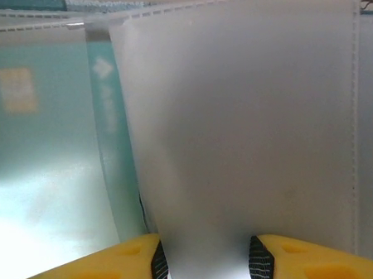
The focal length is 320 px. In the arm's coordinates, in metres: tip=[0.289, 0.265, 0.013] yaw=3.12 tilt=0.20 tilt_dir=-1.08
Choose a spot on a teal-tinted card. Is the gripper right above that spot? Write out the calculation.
Teal-tinted card: pixel (25, 142)
Spot straight below the gripper: (213, 247)
Error right in the picture ≈ -0.046 m
Error up in the picture ≈ 0.034 m
Picture right, in the arm's axes = (cos(yaw), sin(yaw)) = (cos(3.12), sin(3.12)) = (-1.000, 0.022)
Picture up, in the arm's axes = (-sin(yaw), cos(yaw)) = (-0.022, -1.000)
Move = error right × picture right + error up × picture up = -0.046 × (-1.000, 0.022) + 0.034 × (-0.022, -1.000) = (0.045, -0.035) m
Goal = tip + move = (0.289, 0.265) + (0.045, -0.035) = (0.334, 0.230) m
Length of the move = √(0.045² + (-0.035)²) = 0.057 m
Lined up (within 0.02 m)? 0.057 ≥ 0.02, so no
